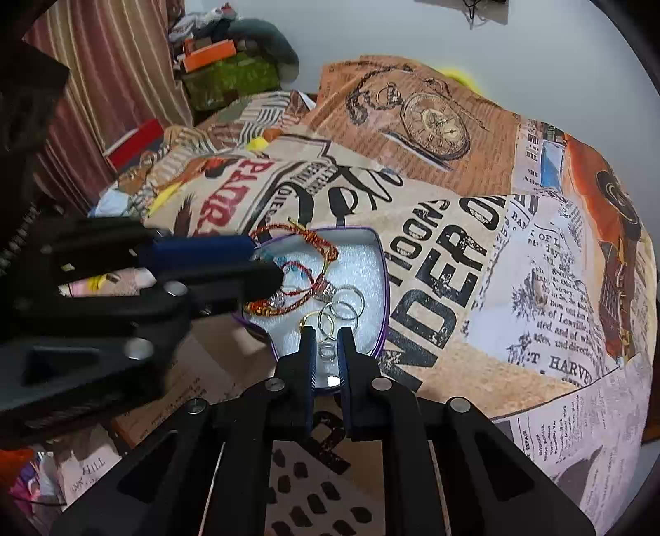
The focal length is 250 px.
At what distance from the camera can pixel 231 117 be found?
0.79m

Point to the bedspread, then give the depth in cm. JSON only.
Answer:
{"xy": [474, 256], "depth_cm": 16.9}

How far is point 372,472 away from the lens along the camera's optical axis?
0.295ft

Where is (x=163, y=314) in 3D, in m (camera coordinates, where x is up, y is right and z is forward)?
(-0.013, -0.047, 0.065)

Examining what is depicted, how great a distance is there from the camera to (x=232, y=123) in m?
0.76

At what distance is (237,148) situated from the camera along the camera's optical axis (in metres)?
0.71

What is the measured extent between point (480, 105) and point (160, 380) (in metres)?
0.63

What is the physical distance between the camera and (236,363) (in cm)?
15.4

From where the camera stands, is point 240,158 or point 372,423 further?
point 240,158

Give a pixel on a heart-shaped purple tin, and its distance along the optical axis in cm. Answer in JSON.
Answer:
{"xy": [381, 264], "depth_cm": 14.9}

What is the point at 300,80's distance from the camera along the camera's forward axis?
1.25m

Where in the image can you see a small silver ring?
(326, 351)

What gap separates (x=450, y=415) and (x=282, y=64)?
175.9 centimetres

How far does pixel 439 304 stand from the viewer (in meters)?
0.16

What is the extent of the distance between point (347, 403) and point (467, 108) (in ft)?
1.77

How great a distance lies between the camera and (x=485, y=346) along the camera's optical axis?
135 millimetres

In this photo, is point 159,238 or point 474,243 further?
point 474,243

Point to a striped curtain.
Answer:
(107, 83)

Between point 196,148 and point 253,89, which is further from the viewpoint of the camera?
point 253,89

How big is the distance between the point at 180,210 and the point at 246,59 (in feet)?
4.53

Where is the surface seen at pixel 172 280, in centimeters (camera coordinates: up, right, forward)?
(-0.3, -5.3, 8.0)
